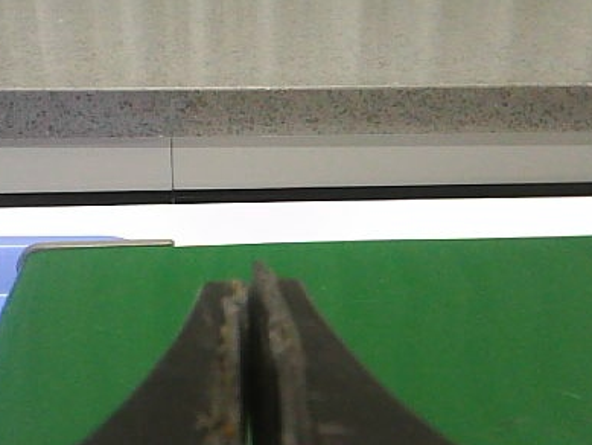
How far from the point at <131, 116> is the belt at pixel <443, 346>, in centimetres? Roughly 31.2 cm.
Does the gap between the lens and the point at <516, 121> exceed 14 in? yep
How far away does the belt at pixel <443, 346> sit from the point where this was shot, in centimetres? 32.5 cm or so.
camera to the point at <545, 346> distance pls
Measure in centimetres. The point at <545, 346> sits about 32.7 cm away.
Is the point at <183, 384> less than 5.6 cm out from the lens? nope
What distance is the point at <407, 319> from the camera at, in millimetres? The camera is 342 mm from the point at <407, 319>.
